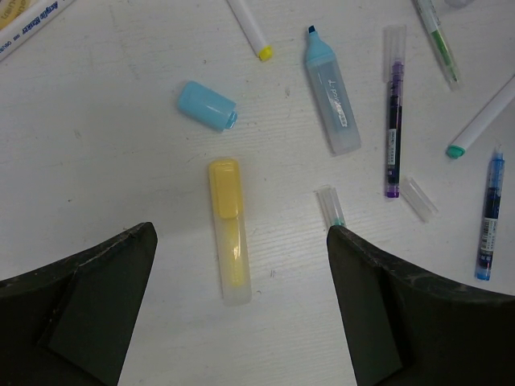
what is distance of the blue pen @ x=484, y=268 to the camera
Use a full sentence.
Looking through the camera, the blue pen @ x=484, y=268 is about 29 centimeters away.
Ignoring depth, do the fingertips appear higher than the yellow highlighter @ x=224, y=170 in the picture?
No.
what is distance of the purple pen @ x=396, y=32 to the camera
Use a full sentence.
Looking through the camera, the purple pen @ x=396, y=32 is about 26 centimeters away.
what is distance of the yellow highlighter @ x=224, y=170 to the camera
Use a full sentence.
Looking through the camera, the yellow highlighter @ x=224, y=170 is about 24 centimeters away.
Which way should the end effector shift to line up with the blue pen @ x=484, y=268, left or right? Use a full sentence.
For alignment with the blue pen @ x=484, y=268, the direction of travel is right.
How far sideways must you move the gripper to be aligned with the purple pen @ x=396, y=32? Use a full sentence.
Measured left/right from the fingertips, the purple pen @ x=396, y=32 sits 12 centimeters right.
